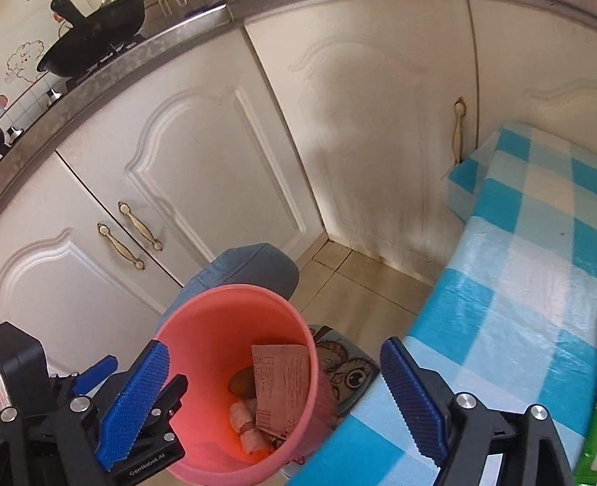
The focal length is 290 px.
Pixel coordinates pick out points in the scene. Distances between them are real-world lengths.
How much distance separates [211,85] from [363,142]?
12.04 inches

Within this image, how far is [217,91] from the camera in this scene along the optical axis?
485mm

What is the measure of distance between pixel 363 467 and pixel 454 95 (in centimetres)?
42.5

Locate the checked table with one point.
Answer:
[532, 282]

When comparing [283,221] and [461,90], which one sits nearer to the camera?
[461,90]

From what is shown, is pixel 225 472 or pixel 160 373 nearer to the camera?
pixel 160 373

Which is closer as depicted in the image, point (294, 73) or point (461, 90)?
point (461, 90)

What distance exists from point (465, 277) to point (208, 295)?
26.9 cm

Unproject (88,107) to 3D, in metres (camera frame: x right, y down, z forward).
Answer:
(-0.307, -0.213, 0.314)

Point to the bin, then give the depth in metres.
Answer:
(200, 329), 0.348 metres

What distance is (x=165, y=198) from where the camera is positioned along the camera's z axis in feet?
1.62

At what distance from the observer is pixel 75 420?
4.9 centimetres

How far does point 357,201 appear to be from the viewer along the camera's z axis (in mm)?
678

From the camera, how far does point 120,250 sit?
449mm

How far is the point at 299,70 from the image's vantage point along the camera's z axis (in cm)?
47.4

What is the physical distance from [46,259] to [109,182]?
17.5 cm

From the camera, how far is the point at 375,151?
0.52 meters

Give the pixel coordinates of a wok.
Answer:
(102, 24)

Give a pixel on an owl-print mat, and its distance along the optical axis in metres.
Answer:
[345, 372], 0.454 metres

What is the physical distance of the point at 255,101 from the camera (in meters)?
0.55

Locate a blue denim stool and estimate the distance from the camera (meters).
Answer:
(247, 268), 0.409 meters

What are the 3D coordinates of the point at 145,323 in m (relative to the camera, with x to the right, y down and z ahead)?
(-0.330, 0.171, 0.546)
